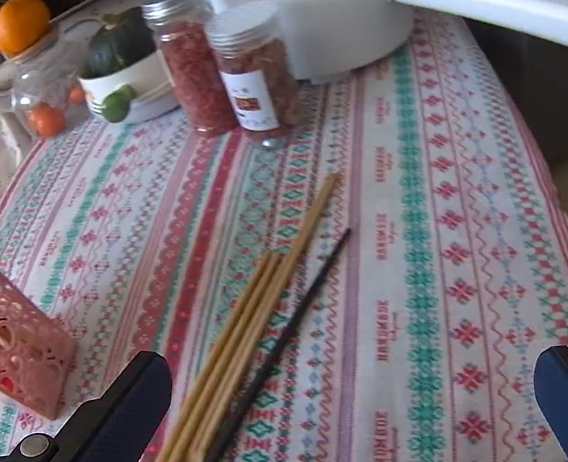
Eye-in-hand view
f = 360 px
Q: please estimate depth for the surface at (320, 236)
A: About 30.6 cm
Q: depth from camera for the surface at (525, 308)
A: About 22.3 cm
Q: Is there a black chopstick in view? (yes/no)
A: Yes
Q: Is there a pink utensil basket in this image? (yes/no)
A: Yes
